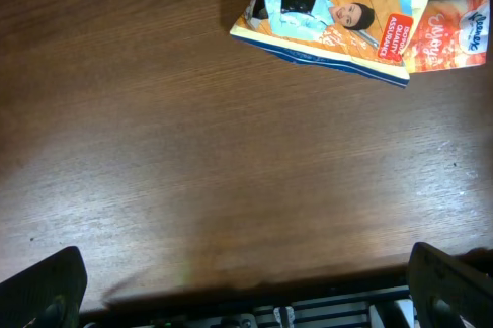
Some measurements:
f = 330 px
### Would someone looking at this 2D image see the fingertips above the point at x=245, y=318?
yes

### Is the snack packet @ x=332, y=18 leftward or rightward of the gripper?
right

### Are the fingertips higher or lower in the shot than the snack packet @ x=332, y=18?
lower

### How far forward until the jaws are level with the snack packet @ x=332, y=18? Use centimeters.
16.2

